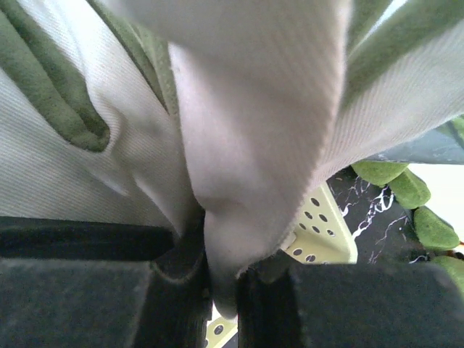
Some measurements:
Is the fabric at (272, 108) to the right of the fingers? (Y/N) Y
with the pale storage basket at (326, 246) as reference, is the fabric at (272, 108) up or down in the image Up
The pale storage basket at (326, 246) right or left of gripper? Right
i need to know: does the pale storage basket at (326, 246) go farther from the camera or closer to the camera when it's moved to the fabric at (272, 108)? Closer
